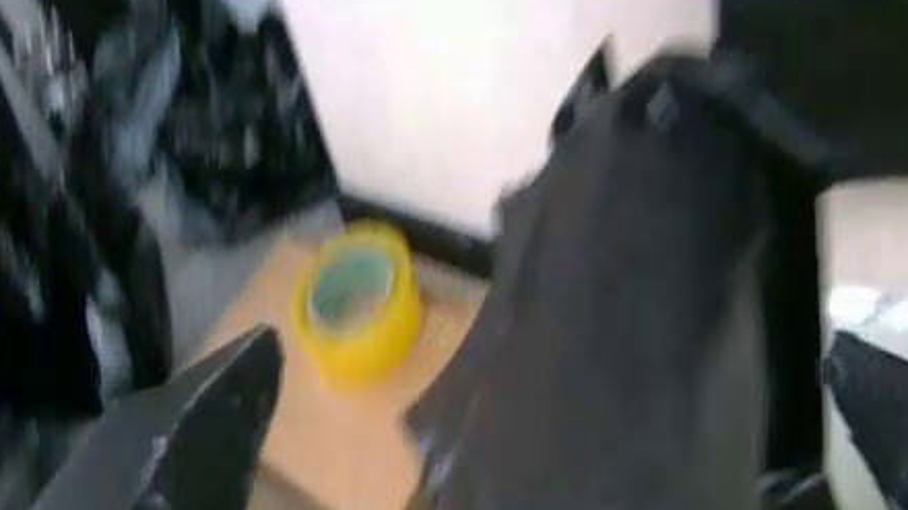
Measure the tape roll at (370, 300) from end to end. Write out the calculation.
Physical size ≈ 11.7 cm
Opposite edges: (294, 326), (415, 285)
Size in pixels = √((415 − 294)² + (326 − 285)²) = 128 px
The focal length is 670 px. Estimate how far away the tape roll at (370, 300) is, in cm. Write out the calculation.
Depth = focal length × physical size / size in pixels = 670 × 11.7 / 128 = 61.2 cm
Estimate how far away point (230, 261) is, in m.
0.846
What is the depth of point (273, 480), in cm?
61.5
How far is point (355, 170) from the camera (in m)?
0.765
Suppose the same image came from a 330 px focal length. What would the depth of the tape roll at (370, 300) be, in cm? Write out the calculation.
Depth = focal length × physical size / size in pixels = 330 × 11.7 / 128 = 30.2 cm
